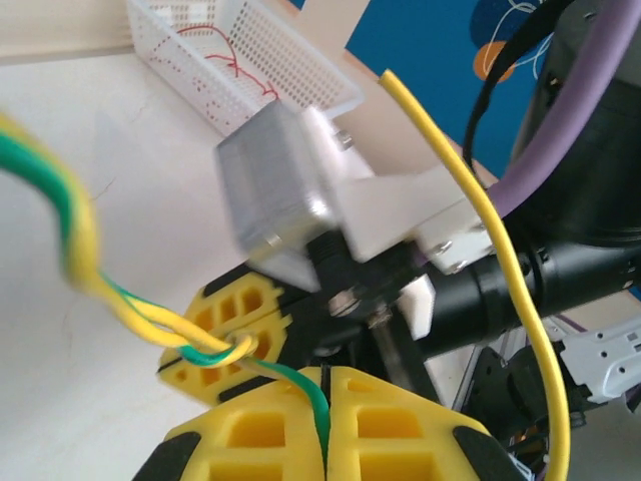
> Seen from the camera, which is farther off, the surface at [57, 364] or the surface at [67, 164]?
It's the surface at [67, 164].
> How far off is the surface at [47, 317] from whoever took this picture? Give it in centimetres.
Looks like 34.2 centimeters.
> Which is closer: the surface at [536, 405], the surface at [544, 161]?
The surface at [544, 161] is closer to the camera.
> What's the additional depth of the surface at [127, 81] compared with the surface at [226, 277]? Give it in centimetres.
That's about 41.1 centimeters.
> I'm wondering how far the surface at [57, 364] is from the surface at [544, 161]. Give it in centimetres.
I'd say 37.9 centimeters.
